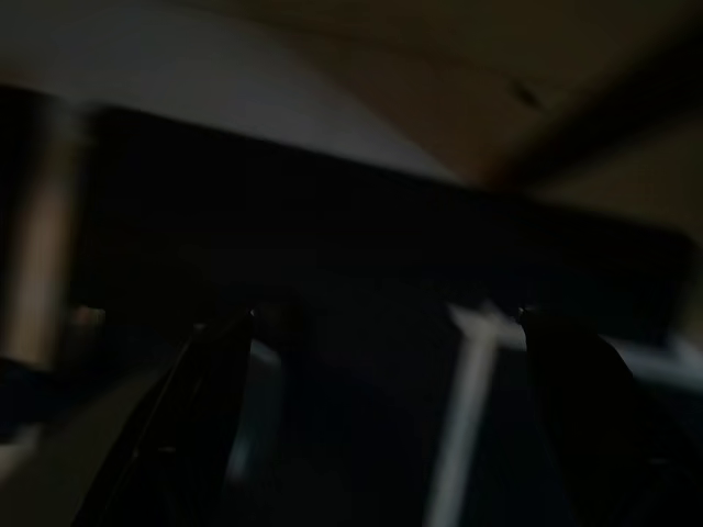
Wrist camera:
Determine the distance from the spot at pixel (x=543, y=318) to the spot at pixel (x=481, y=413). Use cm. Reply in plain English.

Looks like 61.4cm.

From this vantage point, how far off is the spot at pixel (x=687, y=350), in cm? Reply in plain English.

It's roughly 67.5cm from the lens.

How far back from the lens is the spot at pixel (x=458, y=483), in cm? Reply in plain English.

65.8cm from the camera.

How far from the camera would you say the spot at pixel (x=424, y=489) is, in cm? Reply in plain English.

I'd estimate 66.1cm.

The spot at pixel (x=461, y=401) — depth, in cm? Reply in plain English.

Its depth is about 66.1cm.

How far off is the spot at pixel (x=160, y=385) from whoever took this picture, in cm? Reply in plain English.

Around 7.6cm.

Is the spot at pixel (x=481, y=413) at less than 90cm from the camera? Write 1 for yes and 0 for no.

1

